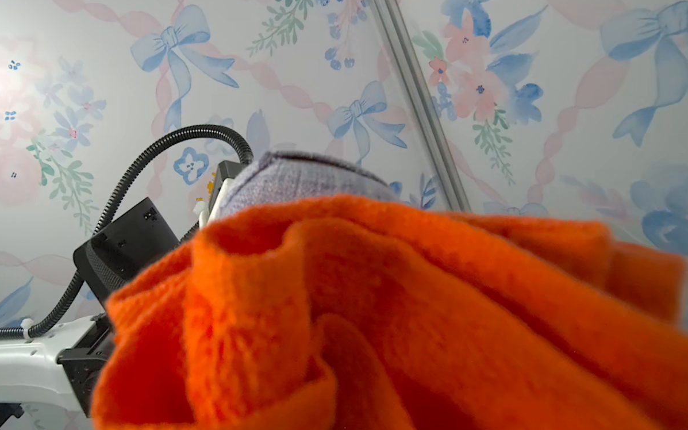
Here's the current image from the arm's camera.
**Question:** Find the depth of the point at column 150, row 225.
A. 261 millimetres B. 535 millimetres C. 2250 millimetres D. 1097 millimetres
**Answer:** A

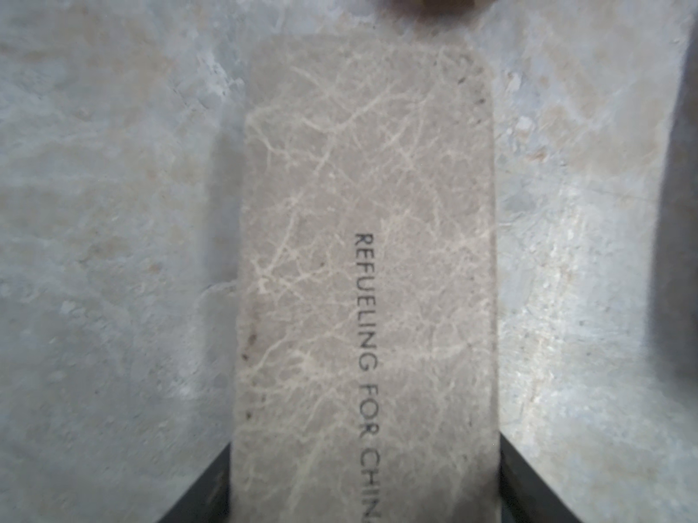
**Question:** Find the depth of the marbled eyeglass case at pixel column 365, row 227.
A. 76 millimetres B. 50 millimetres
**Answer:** A

